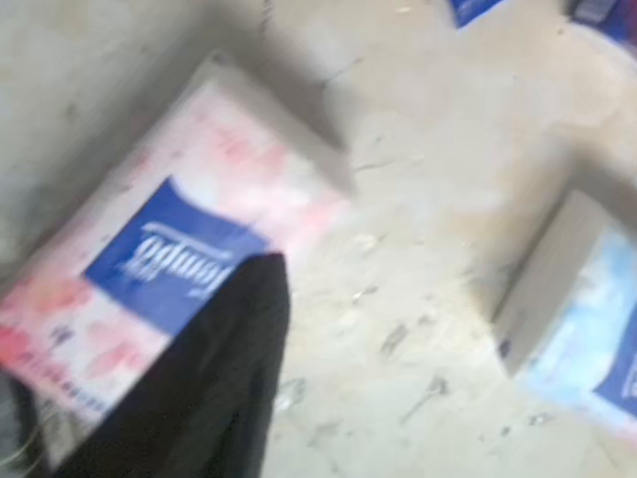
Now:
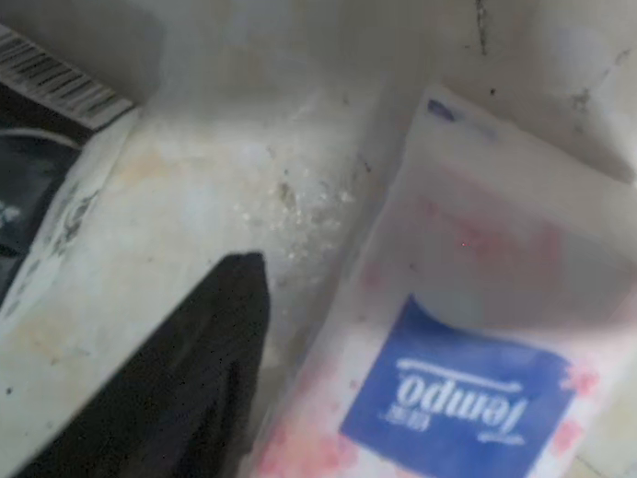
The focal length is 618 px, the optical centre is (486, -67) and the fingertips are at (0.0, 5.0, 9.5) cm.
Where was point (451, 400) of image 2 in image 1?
[177, 259]
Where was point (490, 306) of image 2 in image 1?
[224, 192]
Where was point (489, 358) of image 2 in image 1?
[214, 231]
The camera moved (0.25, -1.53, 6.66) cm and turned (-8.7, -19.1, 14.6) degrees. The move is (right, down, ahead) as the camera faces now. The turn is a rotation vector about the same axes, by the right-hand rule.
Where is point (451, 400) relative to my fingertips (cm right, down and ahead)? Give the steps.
Same point in image 1: (177, 259)
Lens distortion: small
Corrected for the turn = (177, 259) rotated by (8.7, 19.1, -14.6) degrees = (481, 160)
Disparity in y = 160 - 400 = -240 px
Pixels from centre = 160 - (-67) = 227 px
Depth = (focal length × move down - pixels from centre × move ahead) / disparity = (618 × (-1.53) - 227 × 6.66) / (-240) = (-945.54 - 1511.82) / (-240) = -2457.36 / (-240) = 10.2 cm
Right of the camera ≈ -0.6 cm
Down from the camera ≈ 7.2 cm
From the fingertips = (right, down, depth) - fingertips = (-0.6, 7.2, 10.2) - (0.0, 5.0, 9.5) = (-0.6, 2.2, 0.7) cm
If I closed now, would that point be between the fingertips? no
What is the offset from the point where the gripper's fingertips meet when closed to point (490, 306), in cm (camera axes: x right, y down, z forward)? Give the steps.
Same point in image 1: (224, 192)
Lens distortion: small
Corrected for the turn = (224, 192) rotated by (8.7, 19.1, -14.6) degrees = (502, 102)
Disparity in y = 102 - 306 = -204 px
Pixels from centre = 102 - (-67) = 169 px
Depth = (focal length × move down - pixels from centre × move ahead) / disparity = (618 × (-1.53) - 169 × 6.66) / (-204) = (-945.54 - 1125.54) / (-204) = -2071.08 / (-204) = 10.2 cm
Right of the camera ≈ 0.1 cm
Down from the camera ≈ 5.8 cm
From the fingertips = (right, down, depth) - fingertips = (0.1, 5.8, 10.2) - (0.0, 5.0, 9.5) = (0.1, 0.8, 0.7) cm
If I closed now, would that point be between the fingertips? yes
